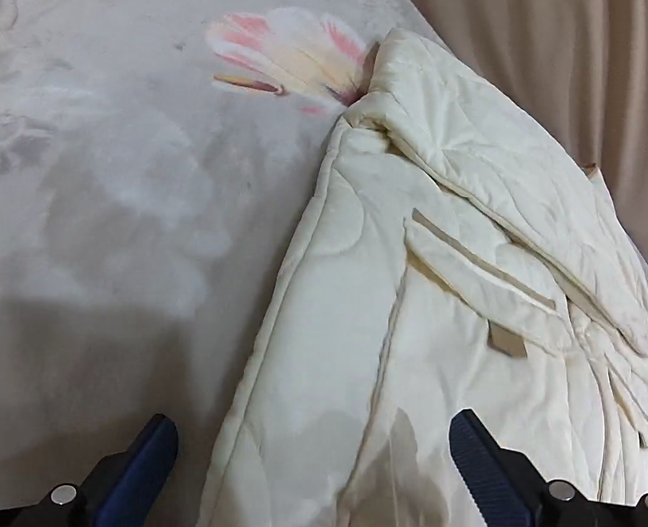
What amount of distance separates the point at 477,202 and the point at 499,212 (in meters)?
0.024

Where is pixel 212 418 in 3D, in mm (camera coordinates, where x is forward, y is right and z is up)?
(111, -36, -50)

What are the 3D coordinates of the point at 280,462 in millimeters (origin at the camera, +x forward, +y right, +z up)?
(90, -12, -53)

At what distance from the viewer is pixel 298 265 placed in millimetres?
134

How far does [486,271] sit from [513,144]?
172 mm

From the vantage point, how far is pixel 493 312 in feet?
0.604

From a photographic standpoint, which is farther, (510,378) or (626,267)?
(626,267)

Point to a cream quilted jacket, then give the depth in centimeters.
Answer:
[464,304], 17.4 centimeters

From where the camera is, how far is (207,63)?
0.248m

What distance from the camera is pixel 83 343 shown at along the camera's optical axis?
0.101 metres

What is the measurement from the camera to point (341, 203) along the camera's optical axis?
0.558 ft

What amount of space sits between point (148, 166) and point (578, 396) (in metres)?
0.291

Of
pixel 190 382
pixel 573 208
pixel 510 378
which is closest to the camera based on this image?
pixel 190 382

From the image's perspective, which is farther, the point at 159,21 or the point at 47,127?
the point at 159,21

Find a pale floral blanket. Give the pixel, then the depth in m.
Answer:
(38, 231), 0.112 m

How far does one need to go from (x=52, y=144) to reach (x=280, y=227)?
122 mm

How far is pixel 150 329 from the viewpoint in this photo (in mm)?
117

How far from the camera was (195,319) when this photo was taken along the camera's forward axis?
0.423 feet

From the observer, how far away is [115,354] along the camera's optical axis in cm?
10.6
